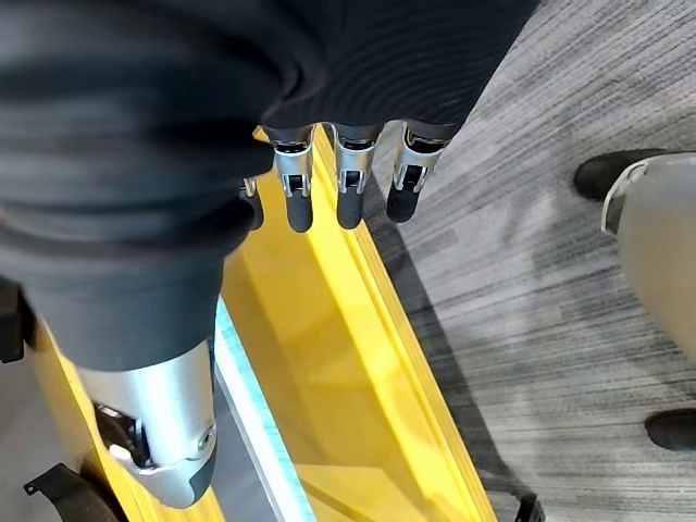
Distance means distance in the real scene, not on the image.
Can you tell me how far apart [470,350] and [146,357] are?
736 mm

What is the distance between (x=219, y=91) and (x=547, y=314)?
688 millimetres

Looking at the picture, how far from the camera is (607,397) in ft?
1.885

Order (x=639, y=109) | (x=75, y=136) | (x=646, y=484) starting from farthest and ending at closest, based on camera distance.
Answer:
1. (x=646, y=484)
2. (x=639, y=109)
3. (x=75, y=136)

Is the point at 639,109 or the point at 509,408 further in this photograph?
the point at 509,408

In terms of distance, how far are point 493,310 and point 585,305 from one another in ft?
0.474

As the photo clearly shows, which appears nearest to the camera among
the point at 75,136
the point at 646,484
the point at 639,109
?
the point at 75,136

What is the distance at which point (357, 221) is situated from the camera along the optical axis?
0.642ft

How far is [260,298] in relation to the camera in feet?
2.417

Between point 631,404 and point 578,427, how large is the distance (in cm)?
9.7

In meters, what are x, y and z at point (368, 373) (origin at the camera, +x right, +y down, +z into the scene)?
(0.062, 0.162, 0.579)

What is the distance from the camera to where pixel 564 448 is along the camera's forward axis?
634 mm

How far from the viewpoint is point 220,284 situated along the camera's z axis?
67mm

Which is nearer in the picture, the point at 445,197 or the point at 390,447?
the point at 390,447

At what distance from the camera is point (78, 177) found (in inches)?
1.71

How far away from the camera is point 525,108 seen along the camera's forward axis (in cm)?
55.8

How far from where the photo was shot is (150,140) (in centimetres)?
4.4

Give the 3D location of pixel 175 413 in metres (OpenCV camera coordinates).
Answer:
(-0.031, 0.027, 0.069)

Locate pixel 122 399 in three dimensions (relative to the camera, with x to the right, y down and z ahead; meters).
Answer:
(-0.039, 0.023, 0.065)

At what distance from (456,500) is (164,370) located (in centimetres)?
59.9

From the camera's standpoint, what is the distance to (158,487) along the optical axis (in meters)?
0.076

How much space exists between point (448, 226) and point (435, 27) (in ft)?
2.152

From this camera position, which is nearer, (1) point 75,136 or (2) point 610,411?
(1) point 75,136
